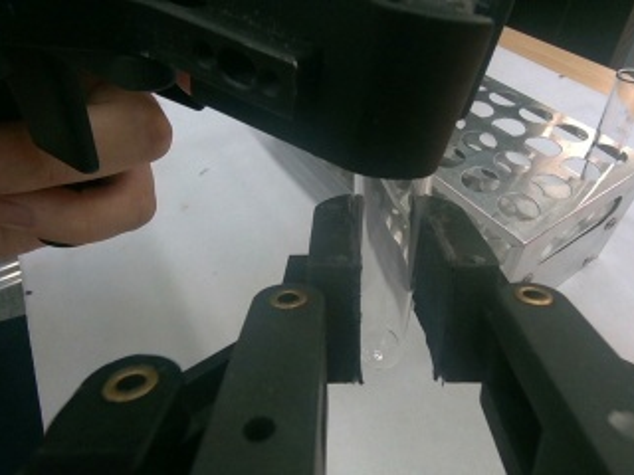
pixel [270, 185] observed depth (cm): 32.3
farther item, pixel [504, 323] vs pixel [165, 200]: pixel [165, 200]
depth at pixel [92, 252] (cm): 28.6
3D distance between pixel [514, 400] and pixel [270, 185] (cm): 27.2
pixel [472, 169] distance from viewpoint (cm): 20.6
camera depth of pixel [514, 400] (cm): 6.7
pixel [24, 402] distance from viewpoint (cm): 24.1
est. distance pixel [504, 323] to pixel [24, 402] (cm): 26.3
